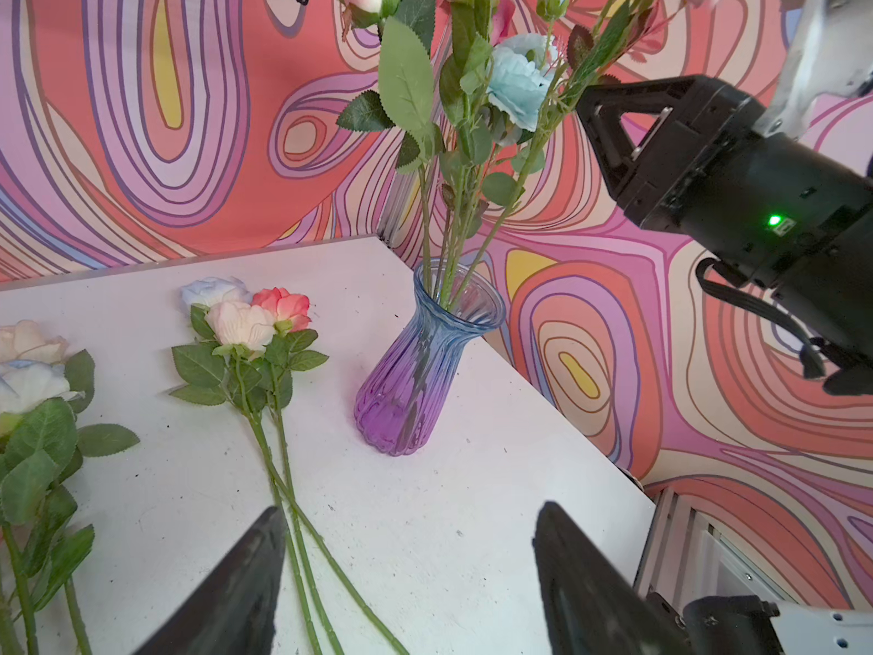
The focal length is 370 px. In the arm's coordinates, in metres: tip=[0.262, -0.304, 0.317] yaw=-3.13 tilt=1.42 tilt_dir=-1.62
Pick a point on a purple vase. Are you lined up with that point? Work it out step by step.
Purple vase: at (403, 388)
Going straight down, the gripper lands: below the picture
Gap right in the picture: about 0.075 m
Gap up in the picture: about 0.241 m
Picture right, in the arm's axes = (cos(yaw), sin(yaw)) = (cos(-3.13), sin(-3.13)) = (-1.000, -0.012)
Picture up, in the arm's axes = (-sin(yaw), cos(yaw)) = (0.012, -1.000)
Move = gap right * picture right + gap up * picture up = 0.075 * (-1.000, -0.012) + 0.241 * (0.012, -1.000) = (-0.072, -0.242) m
New position = tip + move = (0.262, -0.304) + (-0.072, -0.242) = (0.190, -0.546) m
Distance to move = sqrt((-0.072)^2 + (-0.242)^2) = 0.252 m
Lined up (within 0.02 m)? 0.252 >= 0.02, so no
